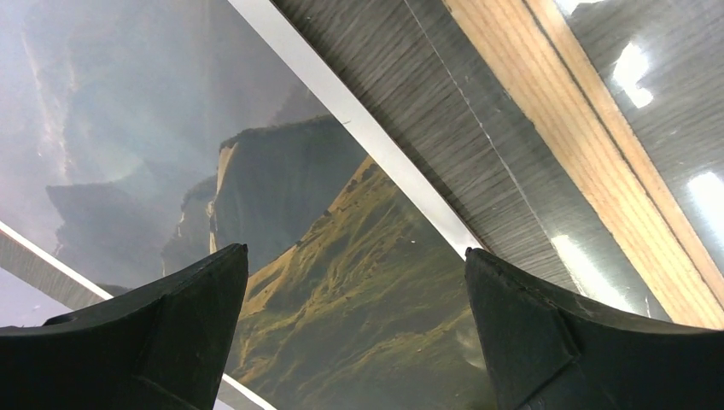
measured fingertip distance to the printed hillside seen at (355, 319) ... 0.10 meters
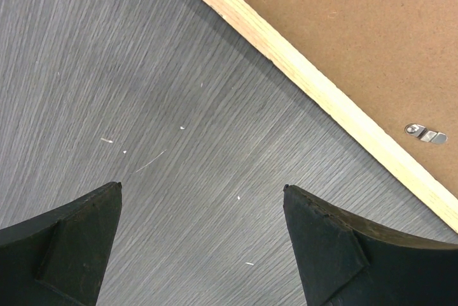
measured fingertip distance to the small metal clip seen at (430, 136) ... 0.15 meters
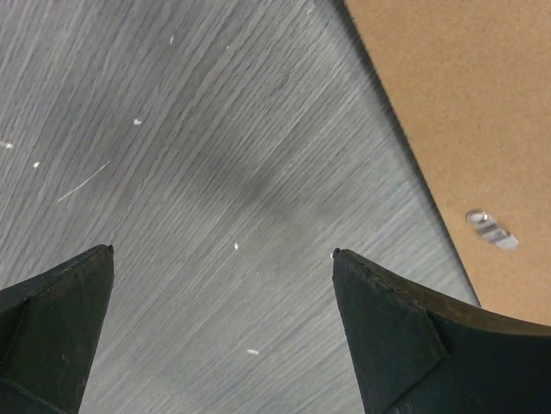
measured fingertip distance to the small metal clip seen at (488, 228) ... 0.11 meters
